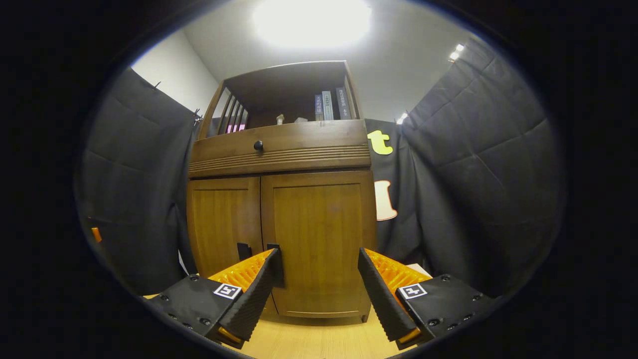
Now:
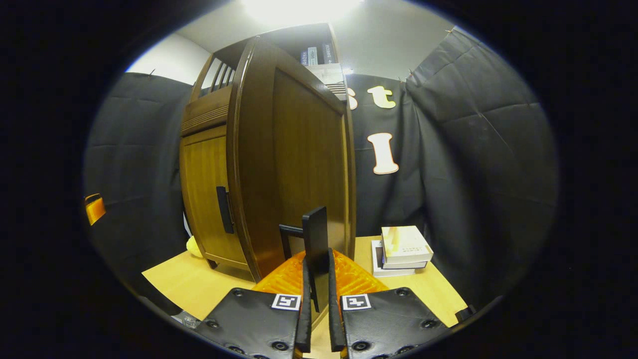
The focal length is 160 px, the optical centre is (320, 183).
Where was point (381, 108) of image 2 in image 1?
[379, 154]
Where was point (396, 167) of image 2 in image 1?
[394, 213]
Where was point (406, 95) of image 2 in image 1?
[402, 138]
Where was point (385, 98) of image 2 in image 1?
[382, 144]
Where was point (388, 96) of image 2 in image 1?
[385, 142]
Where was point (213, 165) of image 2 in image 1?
[229, 218]
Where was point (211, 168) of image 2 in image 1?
[227, 221]
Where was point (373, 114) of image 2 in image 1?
[371, 160]
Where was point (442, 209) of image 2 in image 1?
[439, 247]
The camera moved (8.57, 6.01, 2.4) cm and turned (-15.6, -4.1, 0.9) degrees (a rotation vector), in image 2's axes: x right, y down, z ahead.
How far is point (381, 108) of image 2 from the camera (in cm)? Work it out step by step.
Match in image 1: (379, 154)
Lens distortion: too large to triangulate
Depth by eye ≈ 100.2 cm
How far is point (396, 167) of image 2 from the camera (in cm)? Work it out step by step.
Match in image 1: (394, 213)
Lens distortion: too large to triangulate
Depth by eye ≈ 101.2 cm
